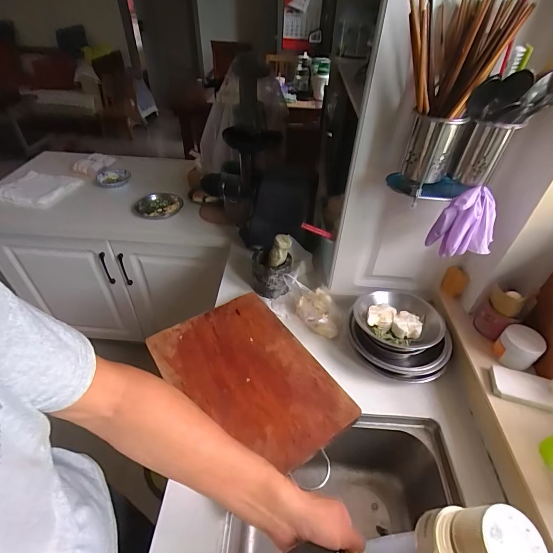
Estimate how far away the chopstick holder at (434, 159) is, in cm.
52.4
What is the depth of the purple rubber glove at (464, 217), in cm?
55.6
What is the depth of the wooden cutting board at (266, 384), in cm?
66.2
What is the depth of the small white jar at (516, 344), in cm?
61.8
